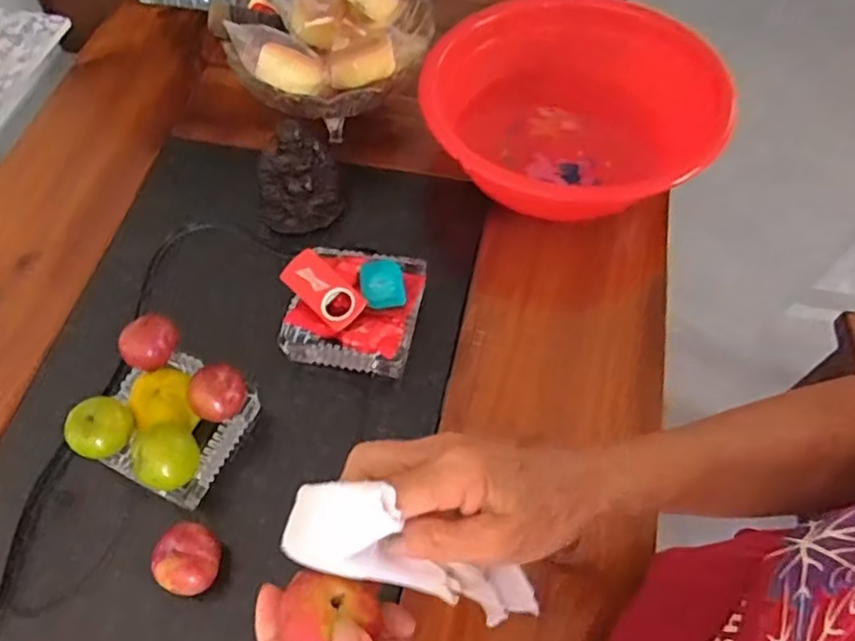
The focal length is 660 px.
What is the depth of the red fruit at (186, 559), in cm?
54.5
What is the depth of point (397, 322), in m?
0.62
